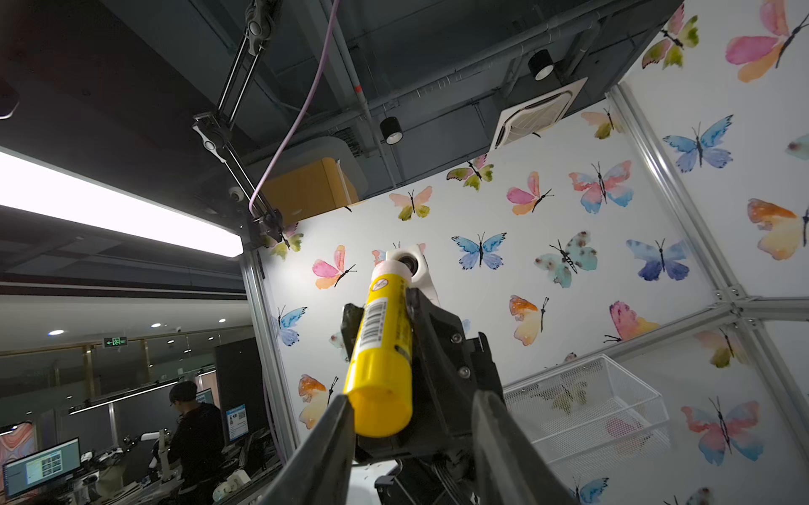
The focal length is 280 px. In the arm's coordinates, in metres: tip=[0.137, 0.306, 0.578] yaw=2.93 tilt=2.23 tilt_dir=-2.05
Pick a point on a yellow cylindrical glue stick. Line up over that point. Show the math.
Yellow cylindrical glue stick: pixel (377, 390)
Where the gripper would land: (408, 412)
Offset right in the picture ≈ -0.007 m
Offset up in the picture ≈ -0.004 m
Picture right, in the arm's axes = (cos(yaw), sin(yaw)) = (cos(2.93), sin(2.93)) = (-0.978, 0.210)
Picture up, in the arm's axes = (-sin(yaw), cos(yaw)) = (-0.210, -0.978)
Move = offset right * picture right + offset up * picture up = -0.007 * (-0.978, 0.210) + (-0.004) * (-0.210, -0.978) = (0.008, 0.002) m
New position = tip + move = (0.137, 0.306) + (0.008, 0.002) = (0.145, 0.308) m
Distance to move = sqrt(0.008^2 + 0.002^2) = 0.008 m
Lined up before the move (within 0.02 m)? 0.008 < 0.02, so yes
